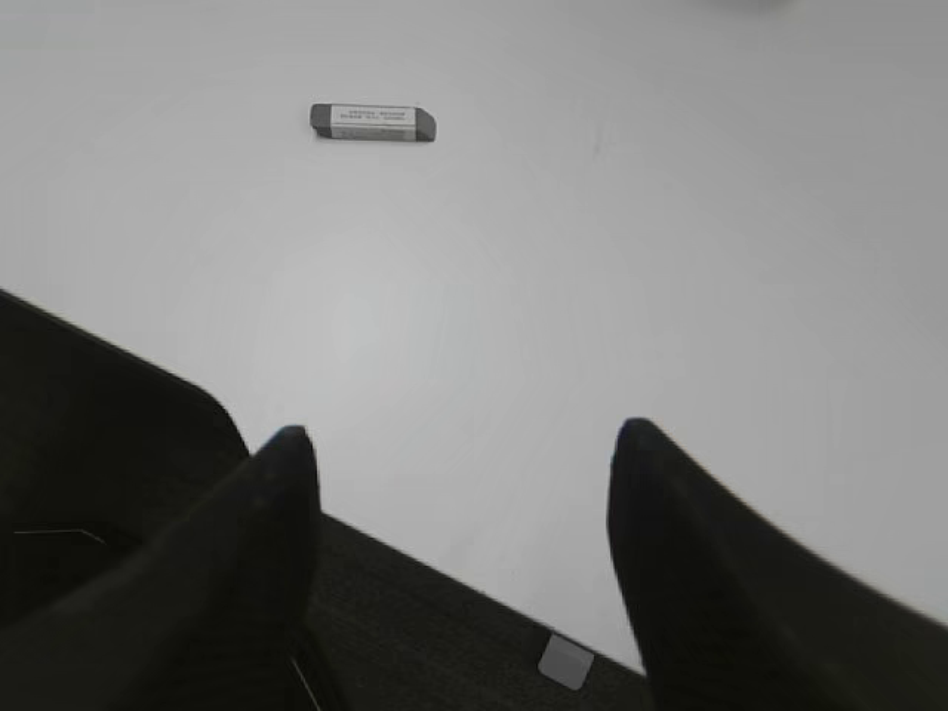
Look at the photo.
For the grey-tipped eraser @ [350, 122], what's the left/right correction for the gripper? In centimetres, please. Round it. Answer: 6 centimetres left.
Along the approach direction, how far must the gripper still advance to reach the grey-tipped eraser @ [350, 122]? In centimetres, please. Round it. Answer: About 29 centimetres.
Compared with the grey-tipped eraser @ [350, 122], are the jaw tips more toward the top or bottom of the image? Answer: Bottom.
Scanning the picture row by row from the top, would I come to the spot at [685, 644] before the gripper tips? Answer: No.
